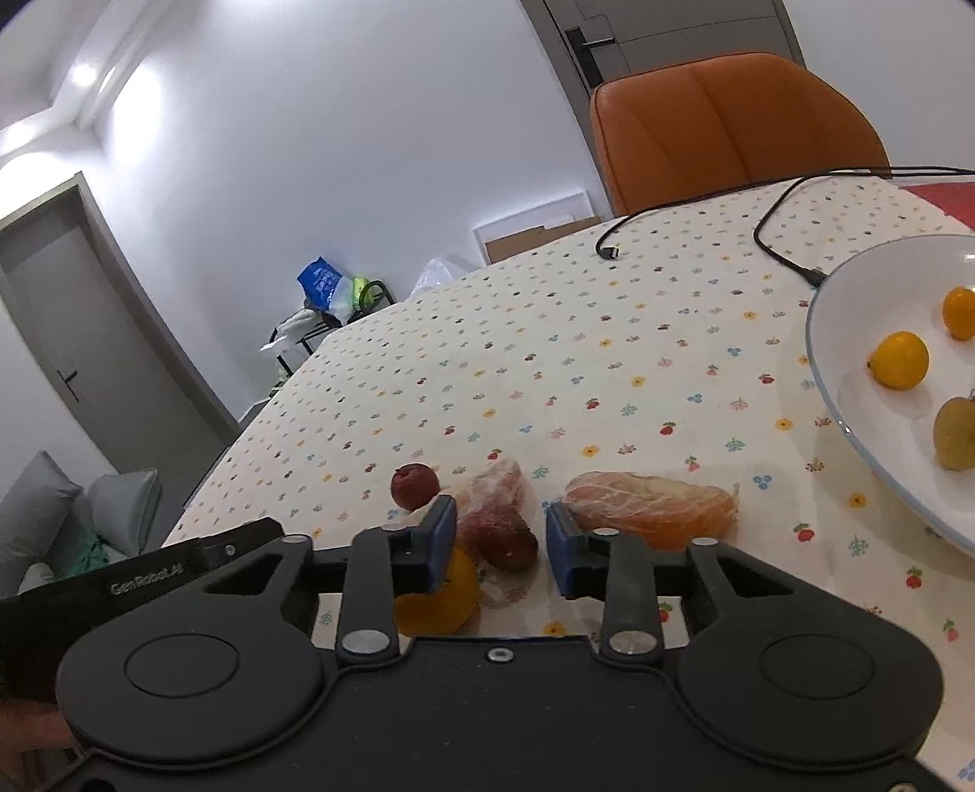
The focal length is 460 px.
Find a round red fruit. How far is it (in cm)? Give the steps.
Pixel: (415, 485)
Edges: (392, 497), (436, 474)
Size in pixels = √((436 - 392)² + (497 - 474)²) = 50 px
True size ≈ 2.5 cm
Depth = focal length · true size / size in pixels = 460 · 2.5 / 50 = 23.0 cm
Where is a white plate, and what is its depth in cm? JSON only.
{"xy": [878, 421], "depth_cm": 12.6}
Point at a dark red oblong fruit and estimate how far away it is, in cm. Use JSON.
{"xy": [506, 540], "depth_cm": 16.1}
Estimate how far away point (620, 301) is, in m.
0.304
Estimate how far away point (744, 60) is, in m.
0.455
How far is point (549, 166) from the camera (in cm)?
144.8
